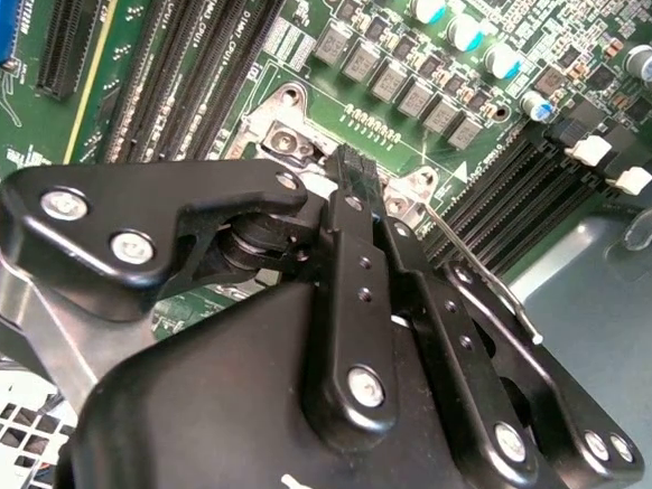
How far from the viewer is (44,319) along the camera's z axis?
7.0cm

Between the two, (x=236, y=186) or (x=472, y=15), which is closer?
(x=236, y=186)

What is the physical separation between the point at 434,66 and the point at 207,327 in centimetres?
11.2

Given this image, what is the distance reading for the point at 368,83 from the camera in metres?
0.143

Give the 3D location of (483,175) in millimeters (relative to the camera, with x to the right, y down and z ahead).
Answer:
(58, -25, 164)

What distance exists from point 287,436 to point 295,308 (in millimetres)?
27

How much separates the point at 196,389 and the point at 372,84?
0.372 ft

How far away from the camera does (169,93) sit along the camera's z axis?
145 millimetres

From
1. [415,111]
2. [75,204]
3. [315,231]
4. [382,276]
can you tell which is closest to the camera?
[75,204]

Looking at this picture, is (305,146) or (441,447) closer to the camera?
(441,447)

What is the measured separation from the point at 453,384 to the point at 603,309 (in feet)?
0.354

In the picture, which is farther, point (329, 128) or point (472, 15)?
point (329, 128)

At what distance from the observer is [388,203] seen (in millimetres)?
162

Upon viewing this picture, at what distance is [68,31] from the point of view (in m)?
0.128

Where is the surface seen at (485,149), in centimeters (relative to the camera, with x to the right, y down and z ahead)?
(5.6, -3.4, 15.8)

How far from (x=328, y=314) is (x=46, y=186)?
0.052 metres

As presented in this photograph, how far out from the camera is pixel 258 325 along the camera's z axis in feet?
0.252

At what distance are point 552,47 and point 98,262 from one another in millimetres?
142

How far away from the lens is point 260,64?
0.142m

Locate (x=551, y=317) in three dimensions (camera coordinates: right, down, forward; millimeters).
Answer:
(89, 29, 175)

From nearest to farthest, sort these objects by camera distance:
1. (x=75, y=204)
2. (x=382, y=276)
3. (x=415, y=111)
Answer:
1. (x=75, y=204)
2. (x=382, y=276)
3. (x=415, y=111)

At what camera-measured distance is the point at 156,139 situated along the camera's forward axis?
154 millimetres

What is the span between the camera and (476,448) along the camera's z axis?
0.230 ft
